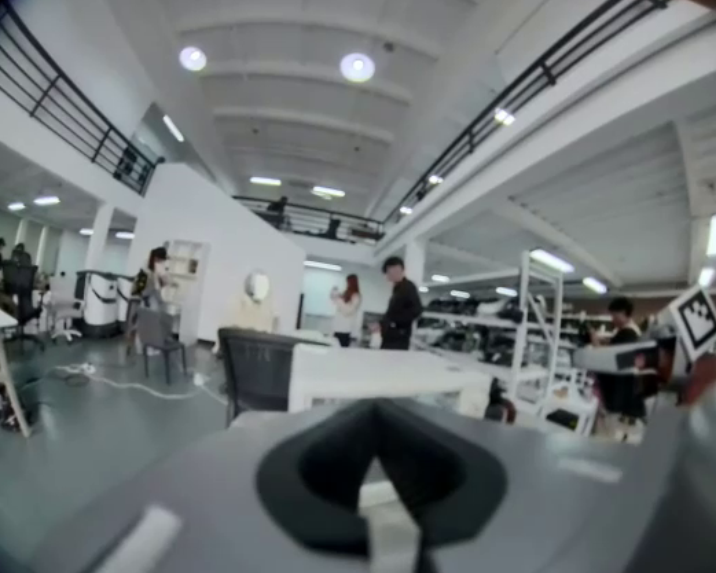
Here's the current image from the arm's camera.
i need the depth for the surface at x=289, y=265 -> approx. 151.9 inches
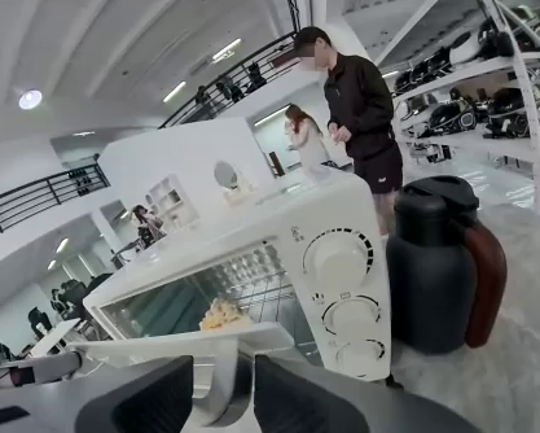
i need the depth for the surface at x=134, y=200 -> approx. 168.7 inches
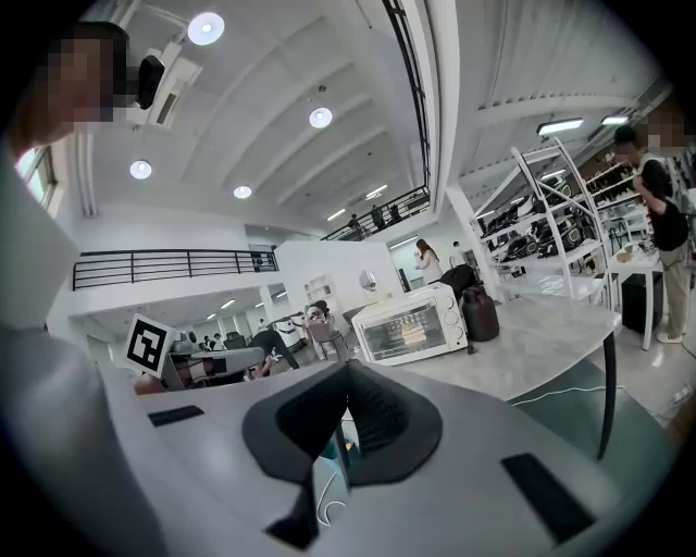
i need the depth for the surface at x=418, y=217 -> approx. 197.8 inches
